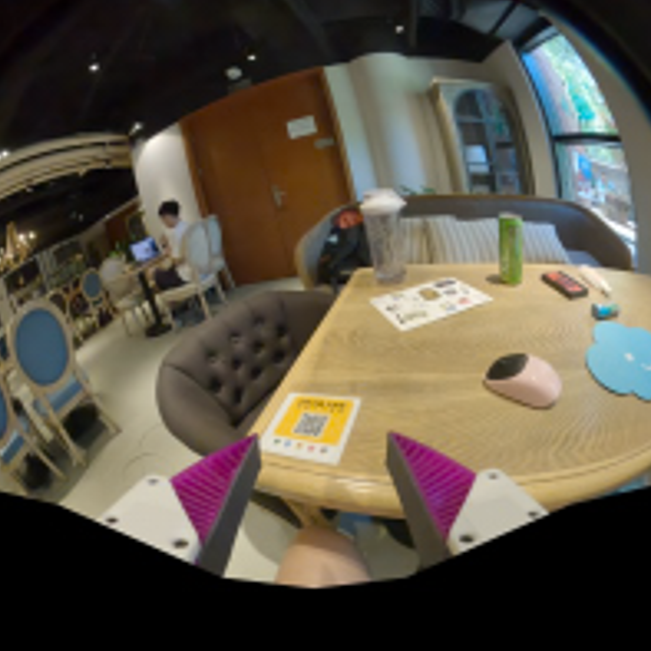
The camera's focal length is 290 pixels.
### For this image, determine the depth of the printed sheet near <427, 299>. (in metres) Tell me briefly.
In camera coordinates, the printed sheet near <427, 299> has a depth of 0.553 m.

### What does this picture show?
It shows a café-like room seen from behind a gripper with purple fingers, with a wooden table holding a mouse, a green can, a clear cup and printed cards, and a person sitting at a laptop in the background.

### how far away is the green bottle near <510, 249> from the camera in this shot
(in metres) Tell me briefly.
The distance between the lens and the green bottle near <510, 249> is 0.507 m.

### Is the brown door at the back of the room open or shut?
The brown door is shut.

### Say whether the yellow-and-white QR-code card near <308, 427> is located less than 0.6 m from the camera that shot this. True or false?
true

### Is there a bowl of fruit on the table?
No, there is no bowl of fruit on the table.

